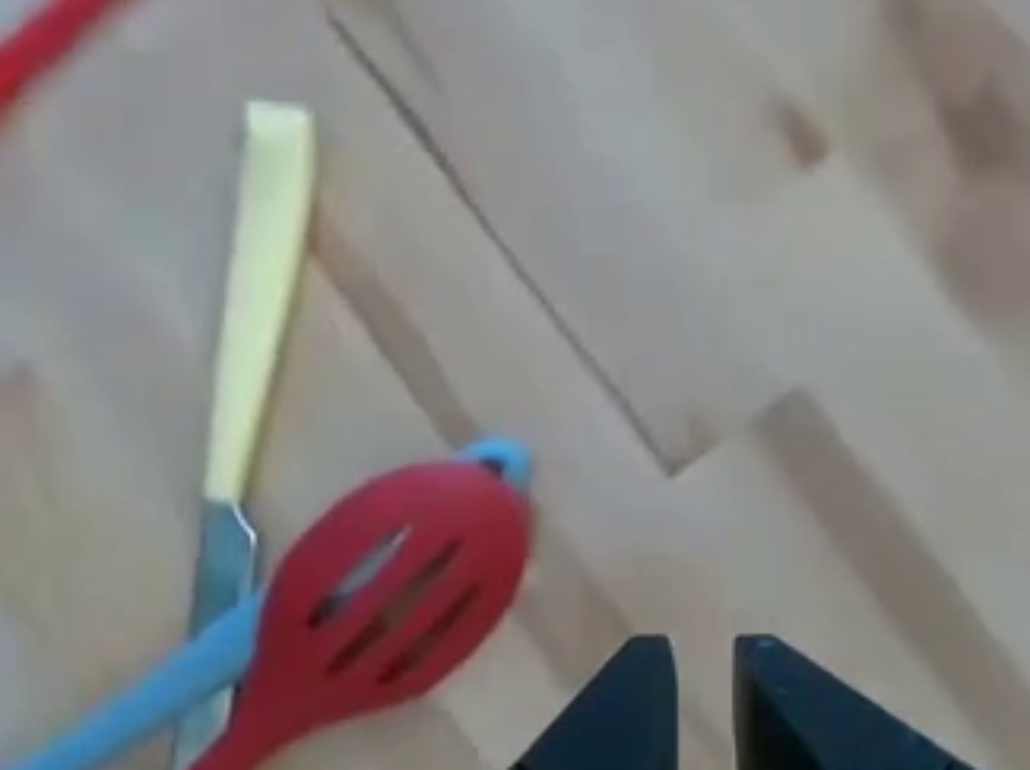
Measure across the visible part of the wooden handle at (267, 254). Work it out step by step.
Physical size: about 10.9 cm
Edge pixels: (235, 501), (287, 105)
Size in the image = sqrt((287 - 235)^2 + (501 - 105)^2) = 399 px
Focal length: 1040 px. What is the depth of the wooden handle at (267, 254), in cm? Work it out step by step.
Distance = focal length * physical size / size in the image = 1040 * 10.9 / 399 = 28.4 cm
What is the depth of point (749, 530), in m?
0.277
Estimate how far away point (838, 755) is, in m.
0.079
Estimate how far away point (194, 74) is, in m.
0.299
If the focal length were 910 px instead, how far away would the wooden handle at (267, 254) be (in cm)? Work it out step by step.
Distance = focal length * physical size / size in the image = 910 * 10.9 / 399 = 24.9 cm
